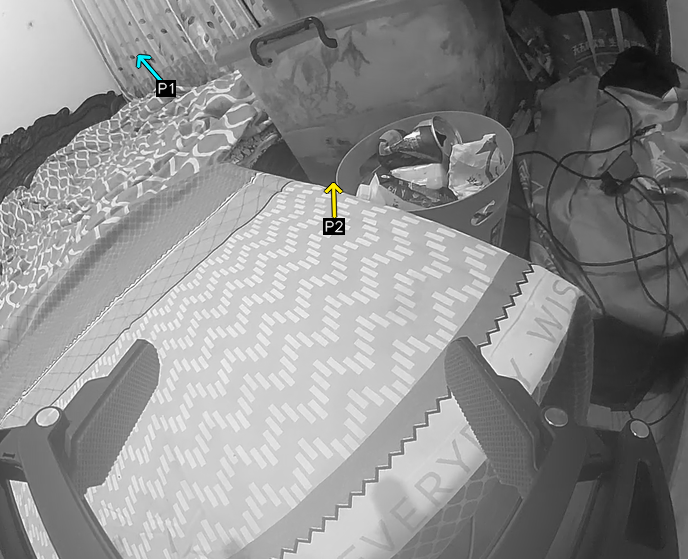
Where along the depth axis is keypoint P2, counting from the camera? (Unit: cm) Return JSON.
{"result_cm": 70.4}
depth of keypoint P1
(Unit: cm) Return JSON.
{"result_cm": 153.7}
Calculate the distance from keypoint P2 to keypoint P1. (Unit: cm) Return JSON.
{"result_cm": 186.4}
